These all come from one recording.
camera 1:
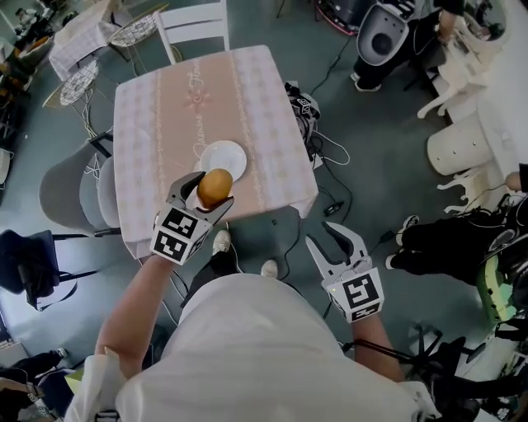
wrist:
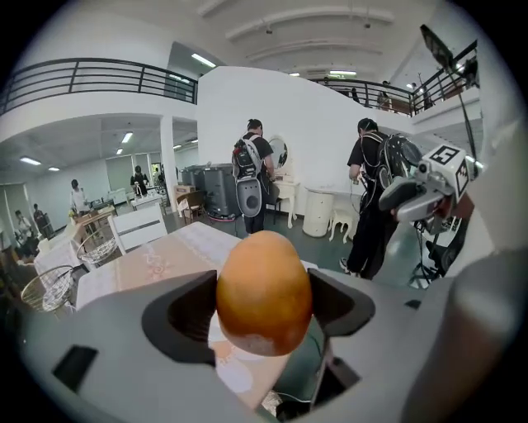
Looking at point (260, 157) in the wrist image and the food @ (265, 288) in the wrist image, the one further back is point (260, 157) in the wrist image.
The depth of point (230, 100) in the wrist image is 2.23 meters.
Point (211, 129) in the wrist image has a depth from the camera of 2.69 meters.
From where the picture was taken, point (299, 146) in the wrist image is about 2.06 meters away.
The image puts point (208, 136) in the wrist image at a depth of 2.79 meters.
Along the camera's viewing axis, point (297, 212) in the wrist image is 2.49 meters out.
